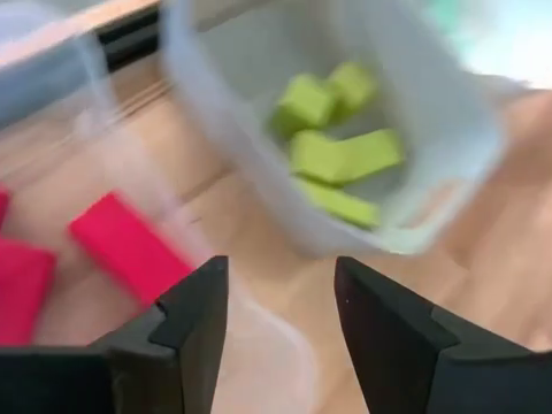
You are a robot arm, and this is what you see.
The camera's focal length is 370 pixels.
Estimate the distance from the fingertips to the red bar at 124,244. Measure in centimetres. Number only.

10.3

